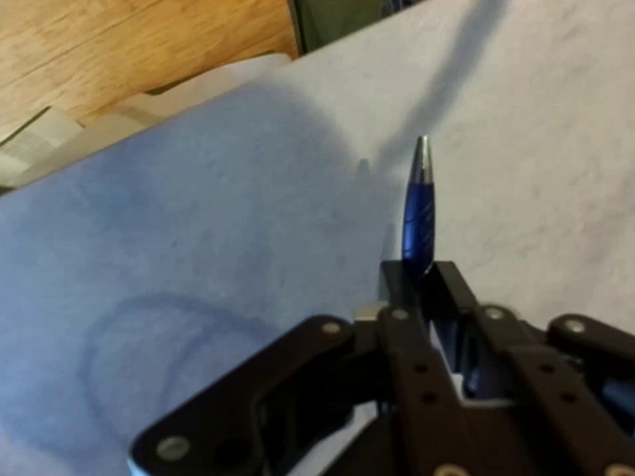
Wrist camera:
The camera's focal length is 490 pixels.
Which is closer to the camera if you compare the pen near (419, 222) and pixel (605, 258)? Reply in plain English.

Weighing the pen near (419, 222) against pixel (605, 258) for camera distance, the nearer is the pen near (419, 222).

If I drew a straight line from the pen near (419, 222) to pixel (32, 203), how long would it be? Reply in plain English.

The 3D distance between the pen near (419, 222) and pixel (32, 203) comes to 19.0 cm.

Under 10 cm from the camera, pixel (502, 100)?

No.

